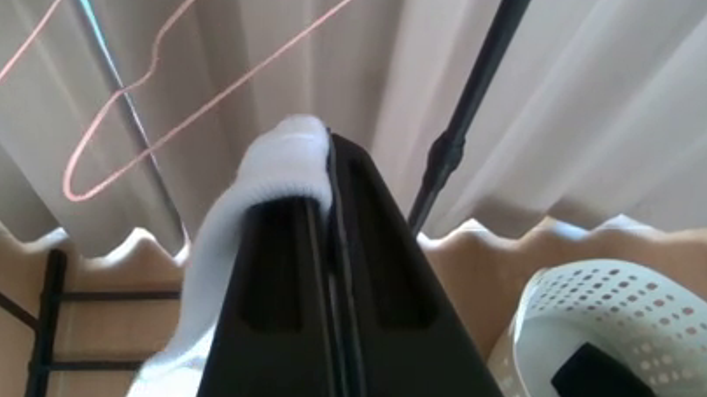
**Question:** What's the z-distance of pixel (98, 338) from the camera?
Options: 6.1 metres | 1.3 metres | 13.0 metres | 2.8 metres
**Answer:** 1.3 metres

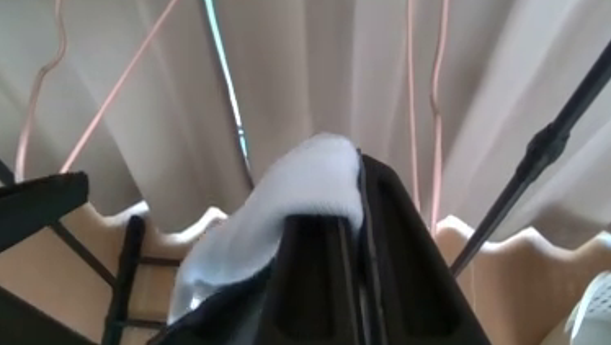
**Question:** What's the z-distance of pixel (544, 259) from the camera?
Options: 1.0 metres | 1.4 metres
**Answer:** 1.4 metres

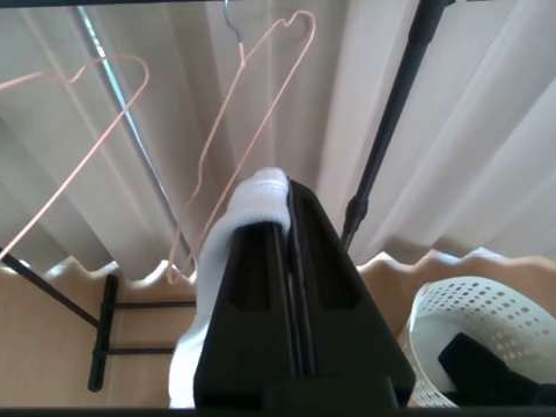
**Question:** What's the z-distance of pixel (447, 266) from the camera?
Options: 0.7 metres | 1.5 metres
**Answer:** 1.5 metres

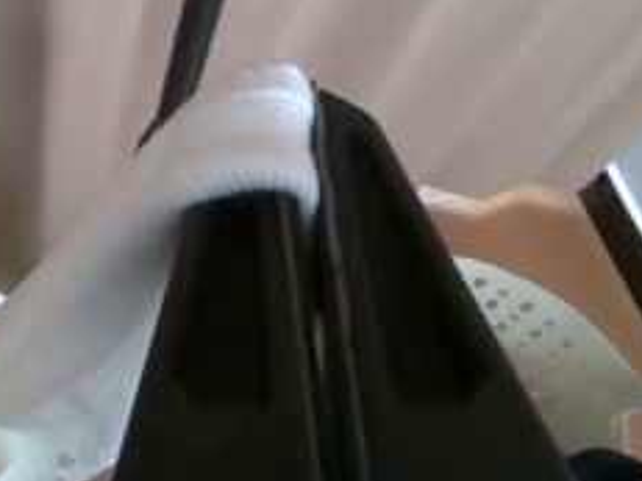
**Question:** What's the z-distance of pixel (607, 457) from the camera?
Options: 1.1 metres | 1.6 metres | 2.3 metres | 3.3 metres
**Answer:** 1.1 metres

